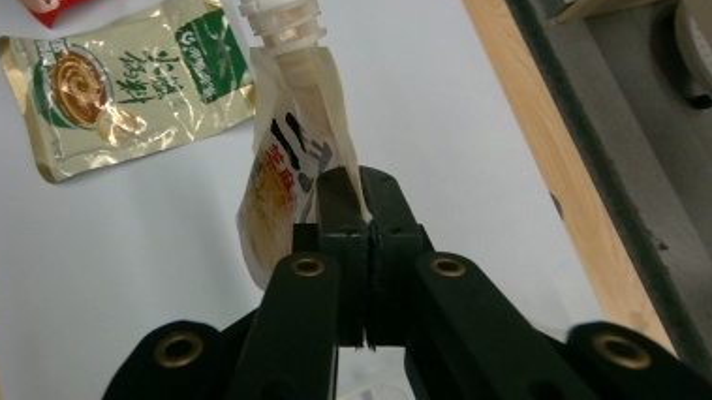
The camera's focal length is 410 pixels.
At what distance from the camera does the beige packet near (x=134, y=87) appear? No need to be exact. 13 inches
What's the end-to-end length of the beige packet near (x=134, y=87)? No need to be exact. 7 inches
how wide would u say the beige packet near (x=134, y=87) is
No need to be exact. 4 inches
